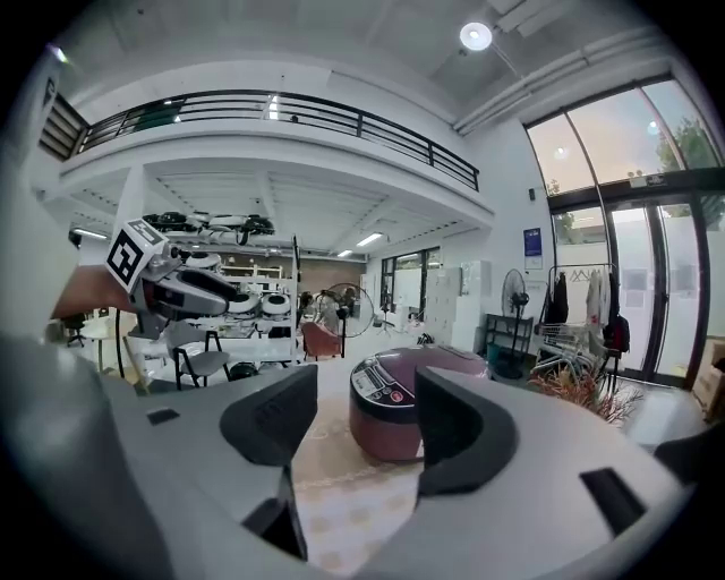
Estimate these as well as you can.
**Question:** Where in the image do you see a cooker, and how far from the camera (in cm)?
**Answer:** column 401, row 412, 24 cm

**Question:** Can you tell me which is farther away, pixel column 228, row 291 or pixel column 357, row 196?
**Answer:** Pixel column 357, row 196.

